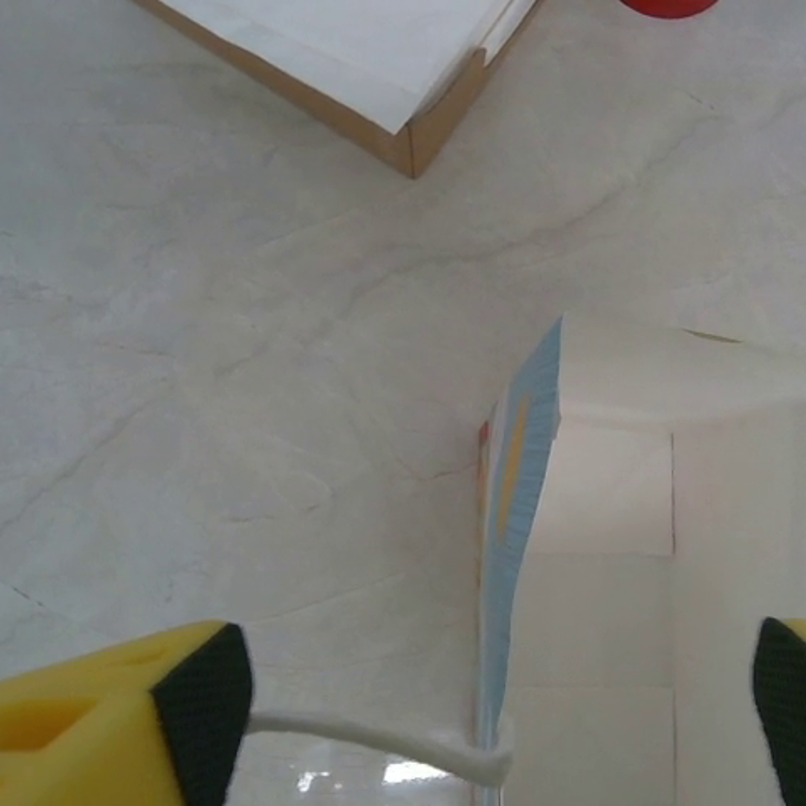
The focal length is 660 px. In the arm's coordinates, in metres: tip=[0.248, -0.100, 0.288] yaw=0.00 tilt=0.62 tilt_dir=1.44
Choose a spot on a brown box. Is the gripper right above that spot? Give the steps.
Brown box: pixel (410, 150)
Spot straight below the gripper: (450, 548)
Gap right in the picture ≈ -0.024 m
Gap up in the picture ≈ 0.210 m
Picture right, in the arm's axes = (cos(yaw), sin(yaw)) = (cos(0.00), sin(0.00)) = (1.000, 0.000)
Picture up, in the arm's axes = (-sin(yaw), cos(yaw)) = (0.000, 1.000)
Move = gap right × picture right + gap up × picture up = -0.024 × (1.000, 0.000) + 0.210 × (0.000, 1.000) = (-0.024, 0.210) m
Goal = tip + move = (0.248, -0.100) + (-0.024, 0.210) = (0.224, 0.110) m
Distance to move = √((-0.024)² + 0.210²) = 0.211 m
Lined up (within 0.02 m)? 0.211 ≥ 0.02, so no
